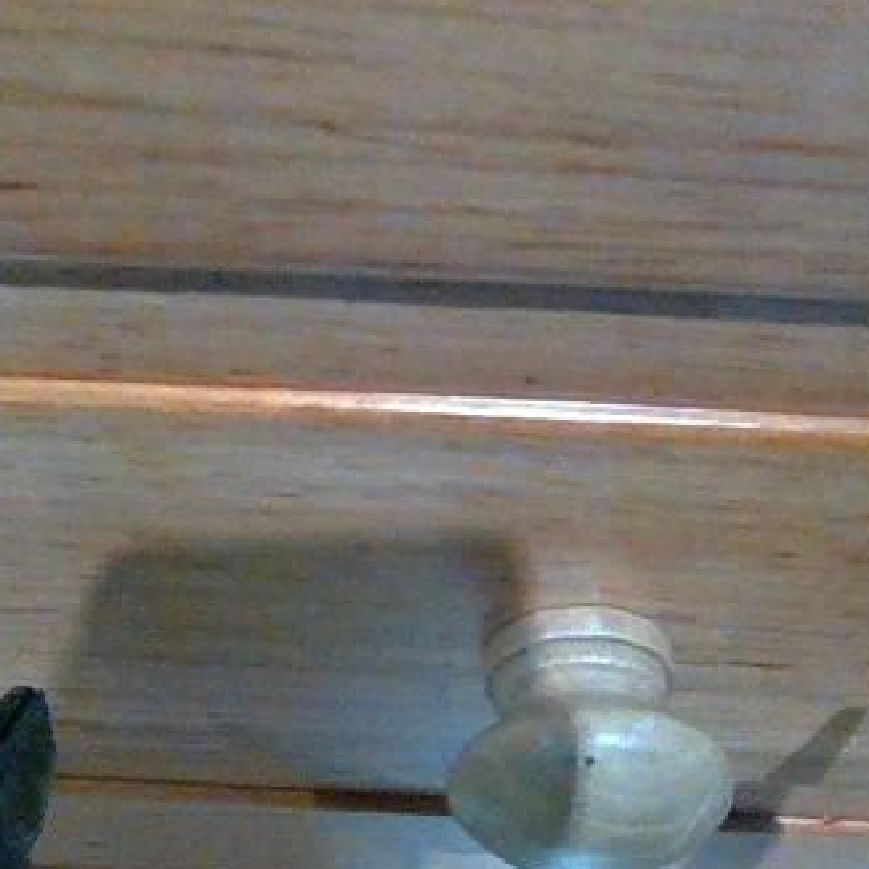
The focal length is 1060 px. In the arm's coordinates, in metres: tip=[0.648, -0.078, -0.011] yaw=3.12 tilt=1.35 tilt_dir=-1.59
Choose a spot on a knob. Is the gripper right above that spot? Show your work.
Knob: pixel (591, 777)
Where the gripper would land: (469, 735)
Gap right in the picture ≈ 0.008 m
Gap up in the picture ≈ -0.011 m
Picture right, in the arm's axes = (cos(yaw), sin(yaw)) = (cos(3.12), sin(3.12)) = (-1.000, 0.022)
Picture up, in the arm's axes = (-sin(yaw), cos(yaw)) = (-0.022, -1.000)
Move = gap right × picture right + gap up × picture up = 0.008 × (-1.000, 0.022) + (-0.011) × (-0.022, -1.000) = (-0.008, 0.011) m
Goal = tip + move = (0.648, -0.078) + (-0.008, 0.011) = (0.640, -0.067) m
Length of the move = √((-0.008)² + 0.011²) = 0.014 m
Lined up (within 0.02 m)? 0.014 < 0.02, so yes
